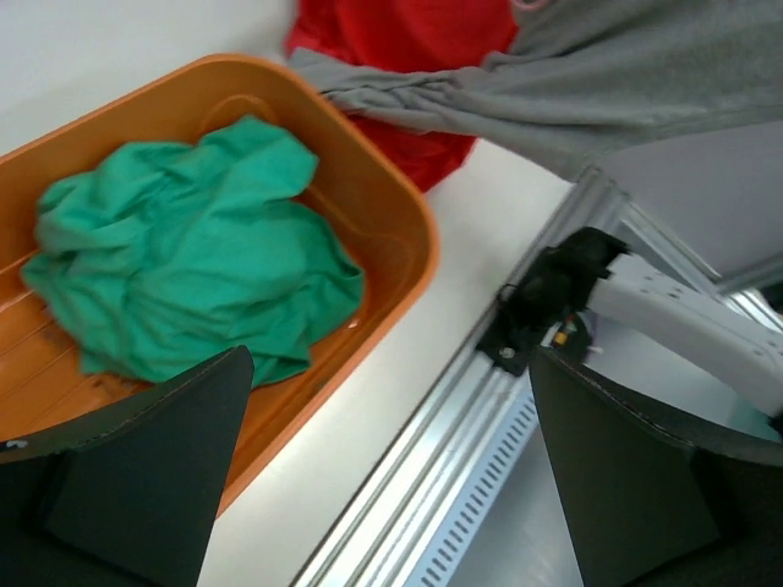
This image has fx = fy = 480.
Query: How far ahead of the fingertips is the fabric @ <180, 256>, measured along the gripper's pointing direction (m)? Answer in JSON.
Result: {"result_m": 0.187}
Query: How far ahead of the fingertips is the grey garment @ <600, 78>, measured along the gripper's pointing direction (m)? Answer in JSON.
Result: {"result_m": 0.300}
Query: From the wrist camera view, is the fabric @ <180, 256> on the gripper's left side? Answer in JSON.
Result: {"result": true}
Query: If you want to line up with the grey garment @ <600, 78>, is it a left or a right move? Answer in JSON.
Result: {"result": "right"}
